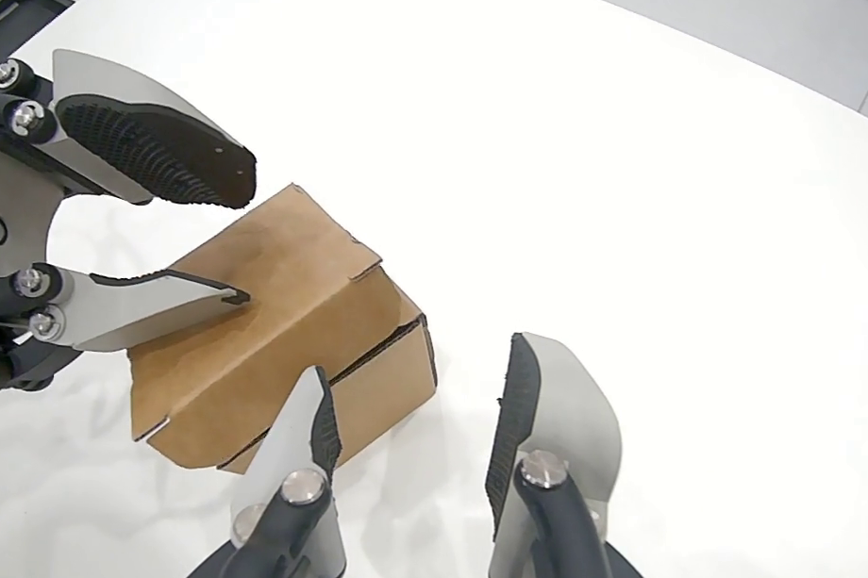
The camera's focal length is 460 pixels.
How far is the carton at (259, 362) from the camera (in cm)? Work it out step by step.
Actual span ≈ 8.8 cm
Opposite edges: (151, 445), (383, 269)
Span in the image = √((383 - 151)² + (445 - 269)²) = 291 px
Depth = focal length × actual span / span in the image = 460 × 8.8 / 291 = 13.9 cm
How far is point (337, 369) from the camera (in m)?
0.16
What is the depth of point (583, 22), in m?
0.31
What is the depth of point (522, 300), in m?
0.24
